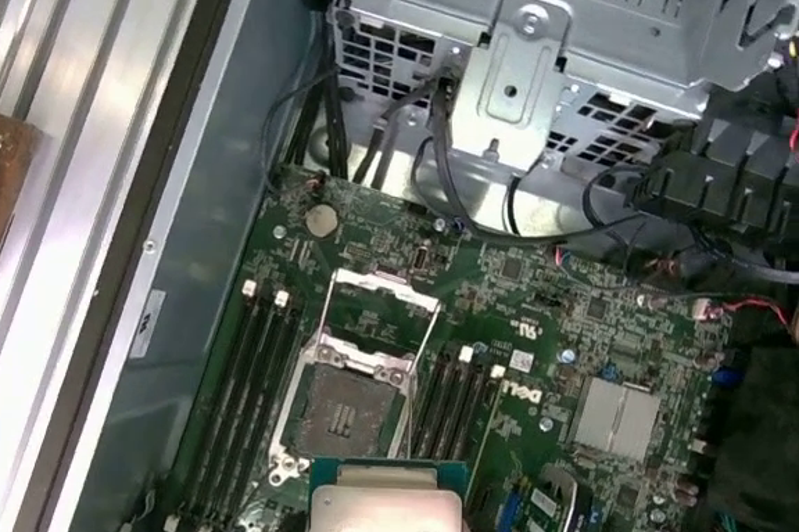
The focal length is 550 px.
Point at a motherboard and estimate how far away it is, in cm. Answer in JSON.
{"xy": [382, 334], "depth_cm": 34.4}
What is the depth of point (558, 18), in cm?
27.0
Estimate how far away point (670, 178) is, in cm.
27.1
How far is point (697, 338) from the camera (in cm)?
34.2
